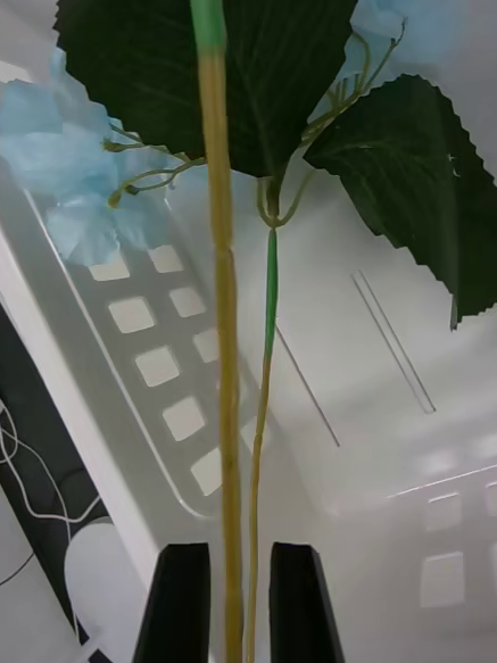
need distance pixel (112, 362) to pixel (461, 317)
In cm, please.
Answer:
About 14.7 centimetres.
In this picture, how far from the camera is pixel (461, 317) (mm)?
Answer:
The depth is 192 millimetres.
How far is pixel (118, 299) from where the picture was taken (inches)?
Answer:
Around 7.7 inches.
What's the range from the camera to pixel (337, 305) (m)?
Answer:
Roughly 0.221 metres from the viewpoint.
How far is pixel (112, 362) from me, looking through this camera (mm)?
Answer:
About 177 millimetres.
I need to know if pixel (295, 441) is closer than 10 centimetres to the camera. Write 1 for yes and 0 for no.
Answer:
0
